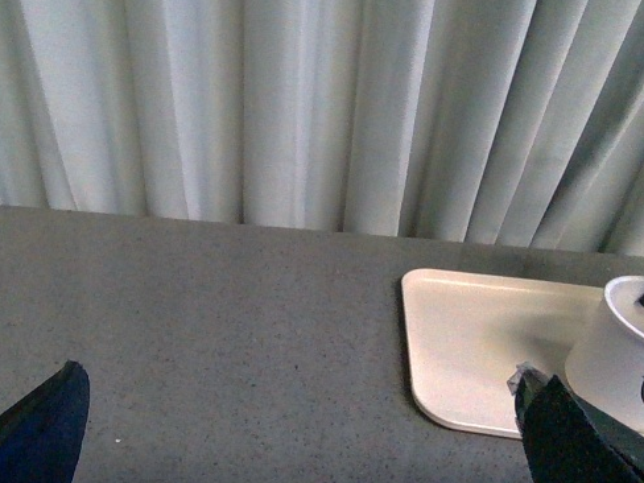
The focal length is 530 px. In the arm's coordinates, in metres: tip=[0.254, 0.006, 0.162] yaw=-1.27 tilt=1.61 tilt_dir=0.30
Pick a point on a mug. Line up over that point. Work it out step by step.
Mug: at (618, 366)
Going straight down, the gripper lands: below the image
Gap right in the image: about 0.256 m
Gap up in the image: about 0.216 m
Image right, in the arm's axes = (cos(yaw), sin(yaw)) = (cos(-1.27), sin(-1.27)) = (0.296, -0.955)
Image up, in the arm's axes = (-sin(yaw), cos(yaw)) = (0.955, 0.296)
Move = gap right * image right + gap up * image up = 0.256 * (0.296, -0.955) + 0.216 * (0.955, 0.296) = (0.282, -0.181) m
New position = tip + move = (0.254, 0.006) + (0.282, -0.181) = (0.536, -0.175) m
Distance to move = sqrt(0.282^2 + (-0.181)^2) = 0.335 m
Lined up to begin with (within 0.02 m)? 0.335 >= 0.02, so no
